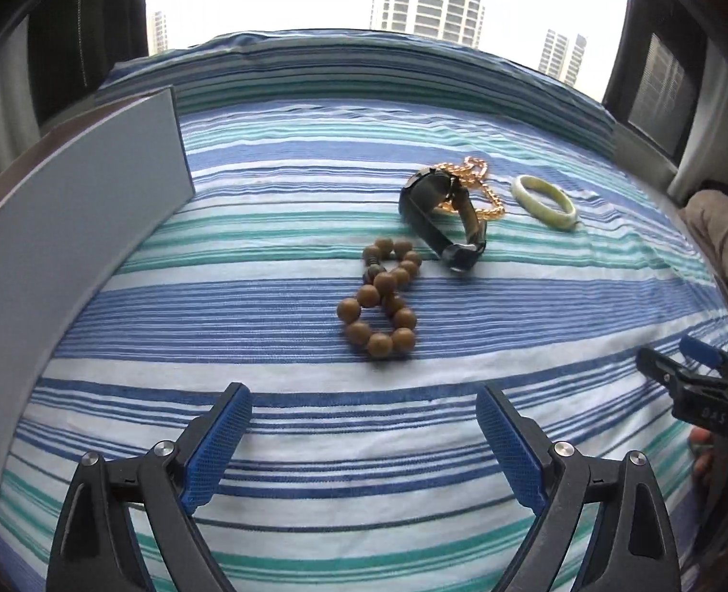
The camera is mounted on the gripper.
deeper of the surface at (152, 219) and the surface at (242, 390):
the surface at (152, 219)
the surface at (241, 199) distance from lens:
21.0 cm
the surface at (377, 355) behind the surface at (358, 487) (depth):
3.3 cm
